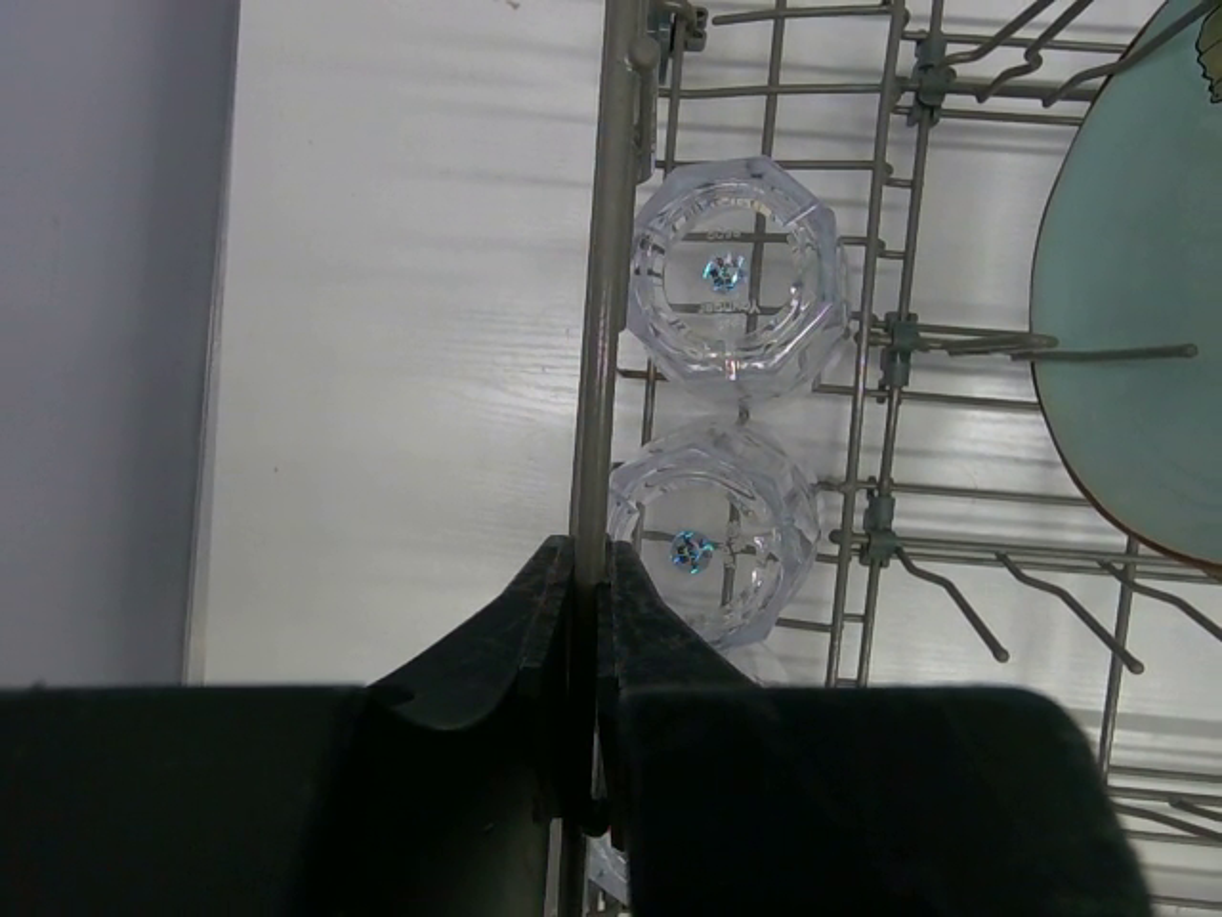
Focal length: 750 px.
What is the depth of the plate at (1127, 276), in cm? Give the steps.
Actual size ~ 16.6 cm
Opposite edges: (1126, 69), (1126, 530)
Size in pixels = 530 - 69 = 461 px
Distance from the camera = focal length * actual size / size in pixels = 750 * 16.6 / 461 = 27.0 cm
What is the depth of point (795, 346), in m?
0.22
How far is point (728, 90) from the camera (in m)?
0.33
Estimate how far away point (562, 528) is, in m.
0.36
